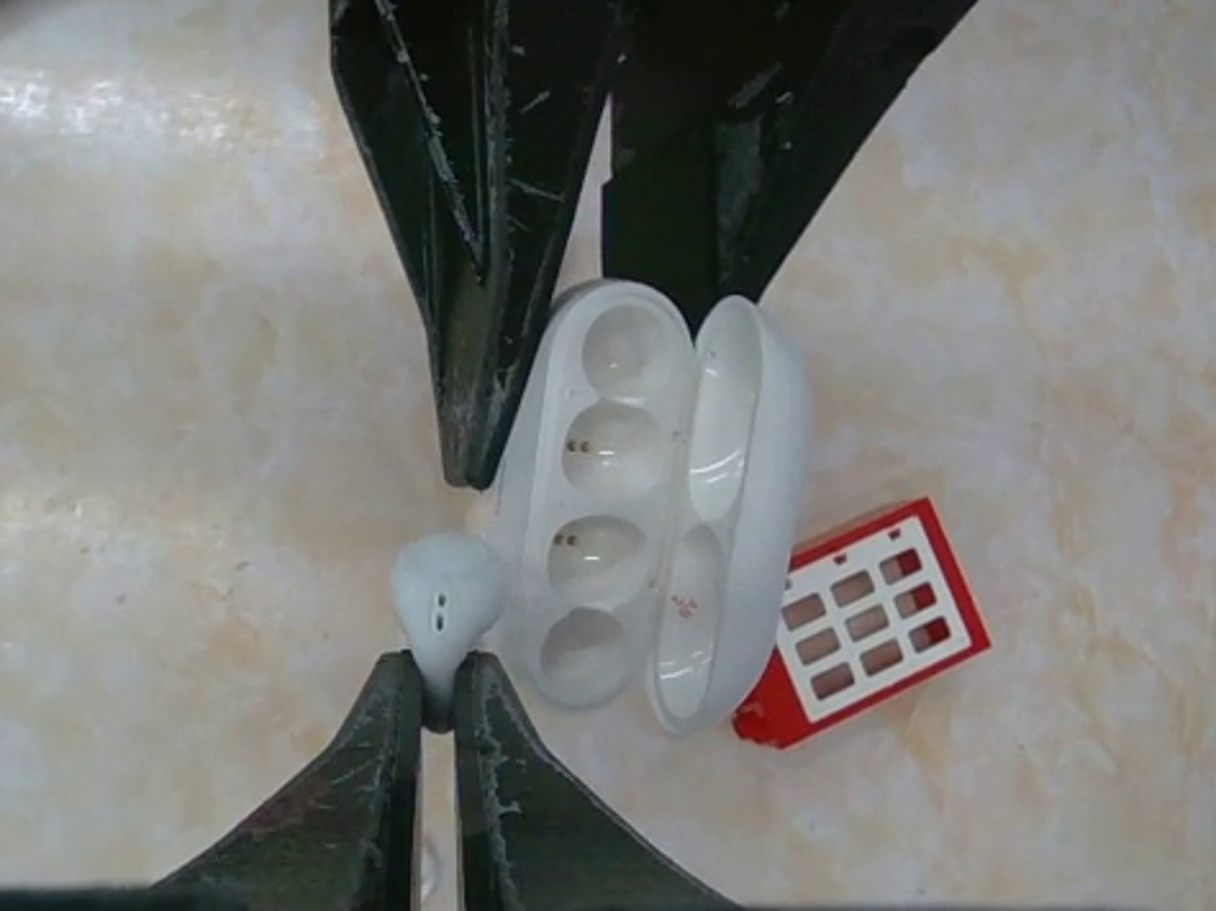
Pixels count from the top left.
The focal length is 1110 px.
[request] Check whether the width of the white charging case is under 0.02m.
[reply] No
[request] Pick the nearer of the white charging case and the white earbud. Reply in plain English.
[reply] The white earbud sits closer.
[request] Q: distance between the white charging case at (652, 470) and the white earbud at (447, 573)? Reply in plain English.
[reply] Straight line: 0.043m.
